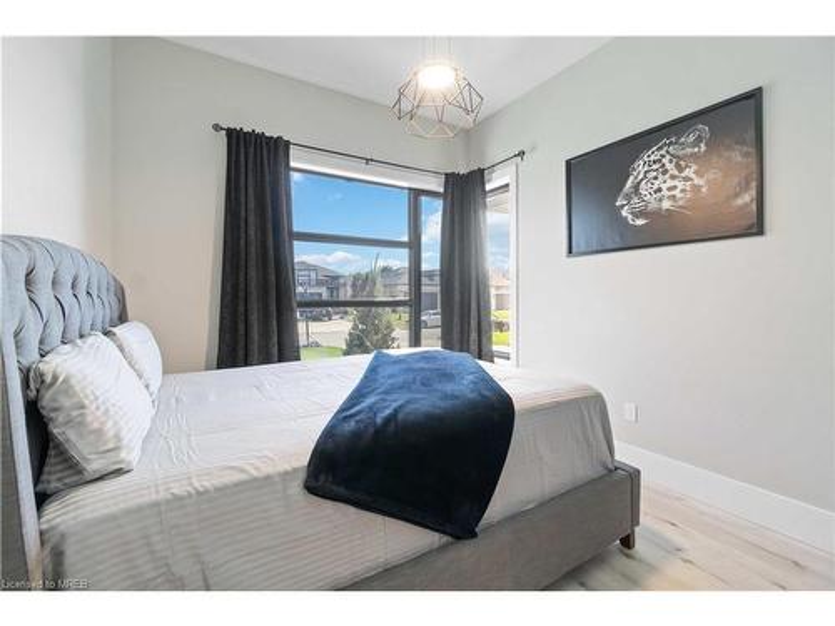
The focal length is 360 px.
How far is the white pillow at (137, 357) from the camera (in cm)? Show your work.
Opposite edges: (109, 328), (158, 399)
True span: about 33.3 cm
Span in pixels = sqrt((158 - 109)^2 + (399 - 328)^2) = 86 px
Distance from the camera = focal length * true span / span in pixels = 360 * 33.3 / 86 = 139.4 cm
